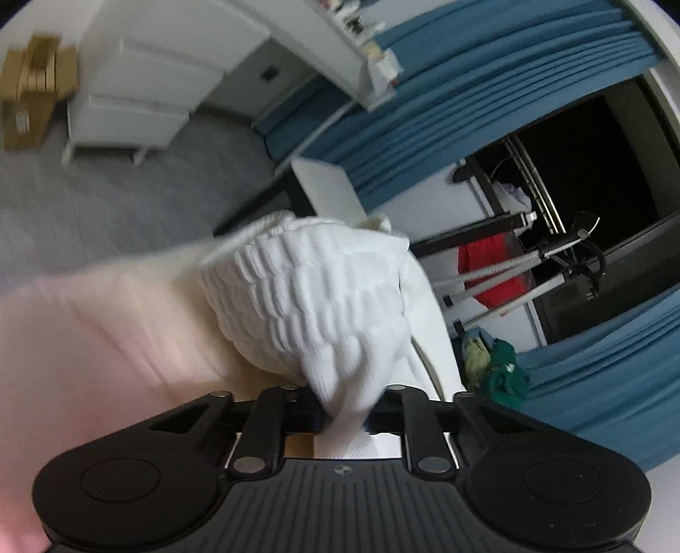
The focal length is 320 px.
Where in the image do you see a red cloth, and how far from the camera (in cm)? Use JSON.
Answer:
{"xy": [487, 253], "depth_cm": 119.6}

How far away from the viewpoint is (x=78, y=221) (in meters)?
0.680

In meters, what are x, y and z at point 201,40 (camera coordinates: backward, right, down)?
(-0.595, -0.389, -0.681)

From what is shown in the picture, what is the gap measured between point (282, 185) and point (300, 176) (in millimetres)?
73

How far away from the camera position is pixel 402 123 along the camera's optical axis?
1563mm

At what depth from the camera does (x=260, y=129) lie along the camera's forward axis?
1784 millimetres

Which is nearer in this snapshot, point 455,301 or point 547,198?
point 455,301

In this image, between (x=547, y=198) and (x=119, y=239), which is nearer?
(x=119, y=239)

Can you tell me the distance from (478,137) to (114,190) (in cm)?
167.8

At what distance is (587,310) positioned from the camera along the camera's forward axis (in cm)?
151.4

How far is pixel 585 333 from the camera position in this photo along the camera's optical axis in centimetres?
138.6

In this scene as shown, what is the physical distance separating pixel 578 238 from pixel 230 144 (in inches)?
65.91

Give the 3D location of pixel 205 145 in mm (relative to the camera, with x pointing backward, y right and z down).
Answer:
(-1318, -671, -704)

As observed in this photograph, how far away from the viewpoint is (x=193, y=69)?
68.9cm

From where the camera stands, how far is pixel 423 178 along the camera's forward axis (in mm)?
1591

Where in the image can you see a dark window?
[595, 179]

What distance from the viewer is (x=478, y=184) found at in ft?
5.135

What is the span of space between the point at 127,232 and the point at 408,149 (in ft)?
4.559
